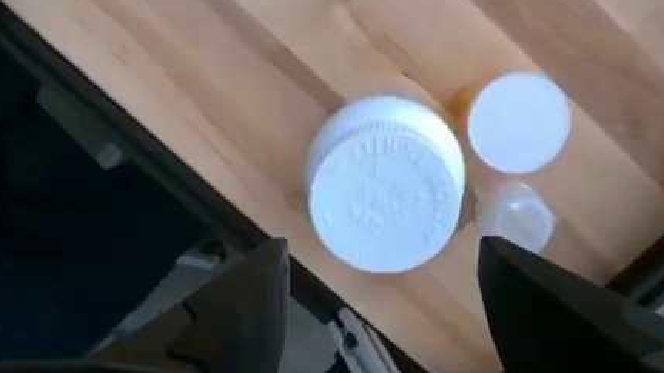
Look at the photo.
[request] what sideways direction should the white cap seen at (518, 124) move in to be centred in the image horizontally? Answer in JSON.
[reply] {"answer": "left"}
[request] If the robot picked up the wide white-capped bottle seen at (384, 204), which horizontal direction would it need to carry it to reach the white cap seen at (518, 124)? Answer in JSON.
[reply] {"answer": "right"}
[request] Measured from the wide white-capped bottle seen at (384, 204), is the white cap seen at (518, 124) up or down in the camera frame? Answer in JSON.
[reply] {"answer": "up"}
